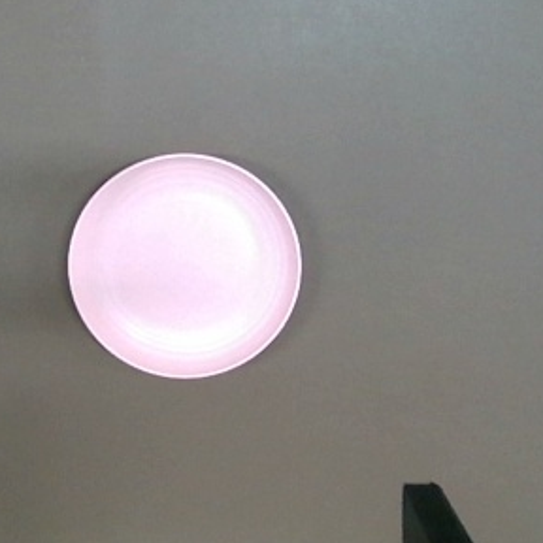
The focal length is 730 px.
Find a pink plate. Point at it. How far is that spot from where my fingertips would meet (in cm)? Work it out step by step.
Where the fingertips would meet: at (188, 498), depth ≈ 16.4 cm
Pink plate: at (183, 249), depth ≈ 62.8 cm
Ahead = object depth − fingertip depth = 62.8 − 16.4 = 46.4 cm
Right of the fingertips ≈ -3.4 cm
Down from the fingertips ≈ -4.5 cm
Total distance = √(ahead² + right² + down²) = √(46.4² + (-3.4)² + (-4.5)²) = 46.7 cm
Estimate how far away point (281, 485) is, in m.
0.687
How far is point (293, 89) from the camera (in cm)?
60.9
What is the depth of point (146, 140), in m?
0.615
